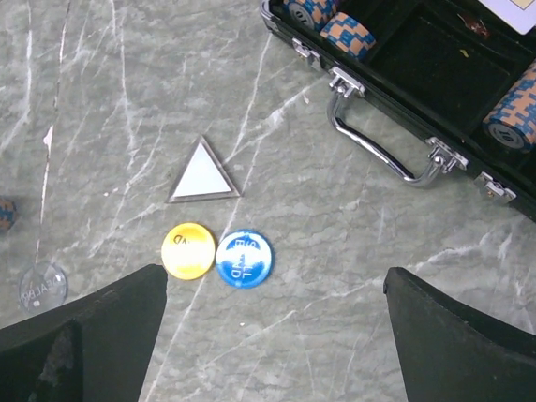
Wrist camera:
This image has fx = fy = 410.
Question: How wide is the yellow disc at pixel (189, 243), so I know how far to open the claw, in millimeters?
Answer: I'd put it at 50 mm.

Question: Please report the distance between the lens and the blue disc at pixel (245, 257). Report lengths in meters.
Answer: I'd say 0.348 m.

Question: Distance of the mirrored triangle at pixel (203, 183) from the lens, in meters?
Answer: That's 0.361 m.

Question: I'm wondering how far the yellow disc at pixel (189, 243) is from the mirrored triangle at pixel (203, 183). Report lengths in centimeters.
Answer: I'd say 5.4 cm.

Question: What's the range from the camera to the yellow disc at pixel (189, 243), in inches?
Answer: 14.1 in, roughly.

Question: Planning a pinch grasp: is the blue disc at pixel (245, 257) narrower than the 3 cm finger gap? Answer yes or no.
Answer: No

